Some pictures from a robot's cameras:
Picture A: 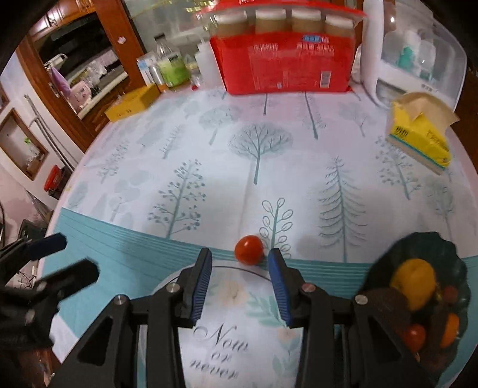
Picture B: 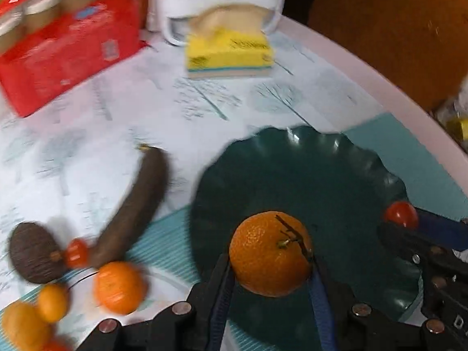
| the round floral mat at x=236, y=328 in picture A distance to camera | 15.1cm |
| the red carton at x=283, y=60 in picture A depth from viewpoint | 25.1cm |
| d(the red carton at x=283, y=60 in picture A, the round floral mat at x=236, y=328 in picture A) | 41.1cm |
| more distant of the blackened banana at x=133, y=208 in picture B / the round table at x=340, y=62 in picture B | the round table |
